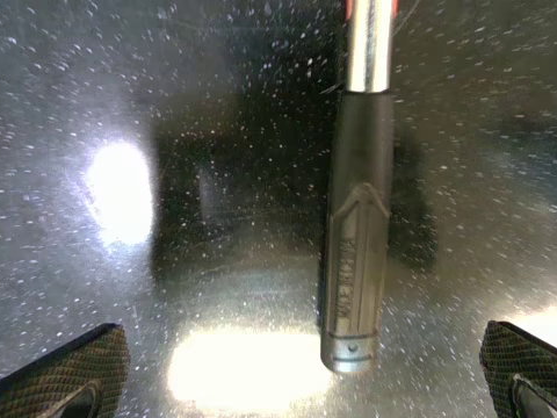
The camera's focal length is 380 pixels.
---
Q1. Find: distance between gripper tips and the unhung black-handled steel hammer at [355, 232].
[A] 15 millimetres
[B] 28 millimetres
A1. [B]

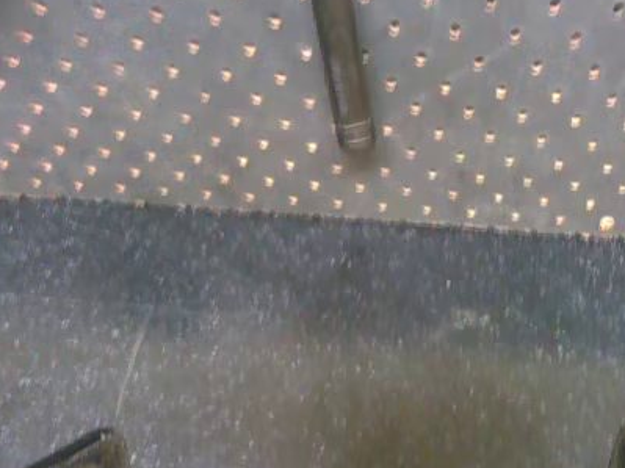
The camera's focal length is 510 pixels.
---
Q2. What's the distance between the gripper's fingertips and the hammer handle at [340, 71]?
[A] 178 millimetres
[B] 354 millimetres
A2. [A]

